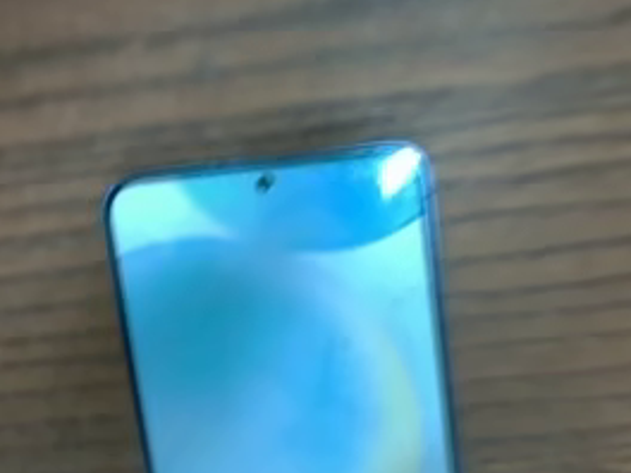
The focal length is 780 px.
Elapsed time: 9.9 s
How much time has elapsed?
The elapsed time is 9.9 s.

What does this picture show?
It shows a blurry view from above of the upper part of a smartphone lying on a brown wood-grain surface.

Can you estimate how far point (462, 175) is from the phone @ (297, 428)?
7.4 cm.

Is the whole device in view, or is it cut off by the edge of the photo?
It is cut off by the bottom edge of the photo.

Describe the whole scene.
A smartphone with a shiny blue screen lies on a brown surface with a wood-grain pattern. A bright reflection shows near its upper right corner, and its lower part is out of view. The picture is somewhat blurry.

